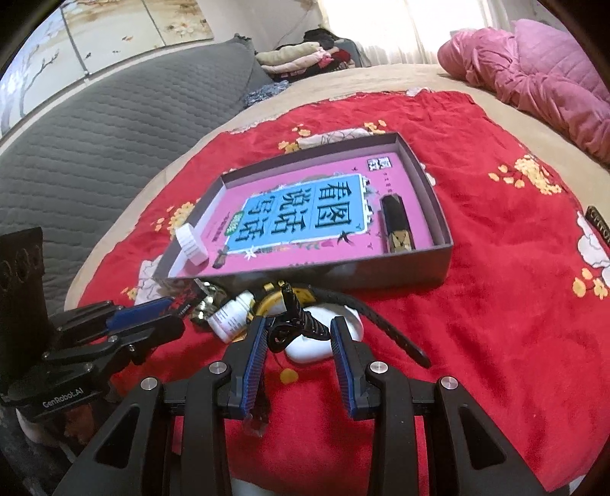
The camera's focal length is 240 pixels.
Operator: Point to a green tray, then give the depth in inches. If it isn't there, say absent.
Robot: absent
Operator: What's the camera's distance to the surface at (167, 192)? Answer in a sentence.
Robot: It's roughly 20.0 in from the lens.
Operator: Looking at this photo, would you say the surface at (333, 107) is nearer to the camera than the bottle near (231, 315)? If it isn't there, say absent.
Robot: no
